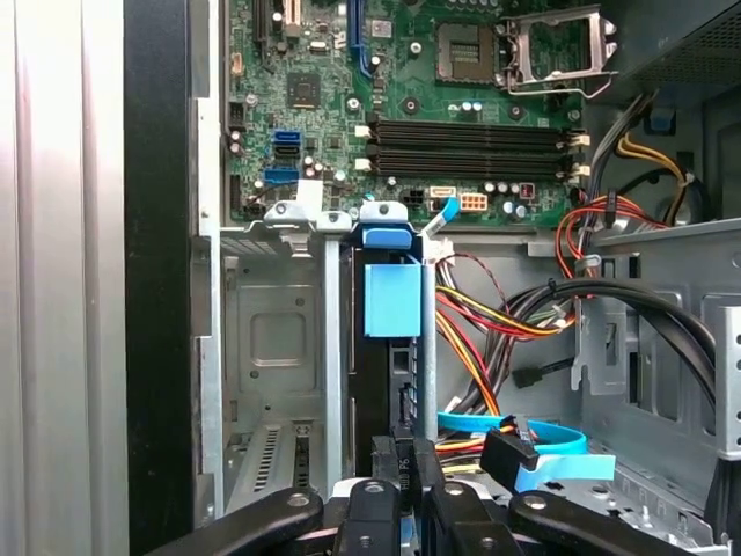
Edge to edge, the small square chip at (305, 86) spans 2 centimetres.
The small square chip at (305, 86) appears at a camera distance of 30 centimetres.
